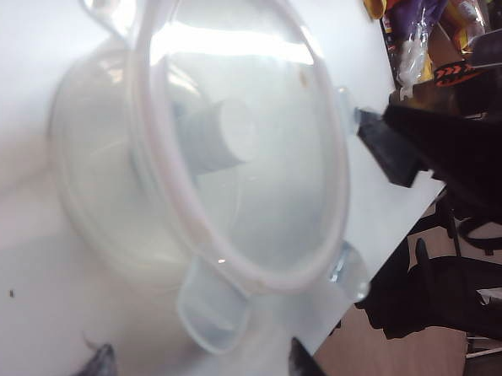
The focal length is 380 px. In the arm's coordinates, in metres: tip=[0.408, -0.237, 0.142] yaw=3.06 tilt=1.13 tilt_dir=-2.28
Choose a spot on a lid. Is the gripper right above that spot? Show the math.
Lid: pixel (240, 139)
Going straight down, the gripper lands at: (19, 340)
Offset right in the image ~ 0.052 m
Offset up in the image ~ 0.092 m
Image right, in the arm's axes = (cos(yaw), sin(yaw)) = (cos(3.06), sin(3.06)) = (-0.997, 0.082)
Image up, in the arm's axes = (-sin(yaw), cos(yaw)) = (-0.082, -0.997)
Move = offset right * image right + offset up * image up = 0.052 * (-0.997, 0.082) + 0.092 * (-0.082, -0.997) = (-0.059, -0.087) m
Target = tip + move = (0.408, -0.237) + (-0.059, -0.087) = (0.349, -0.324) m
Length of the move = sqrt((-0.059)**2 + (-0.087)**2) = 0.105 m
Lined up (within 0.02 m)? 0.105 >= 0.02, so no
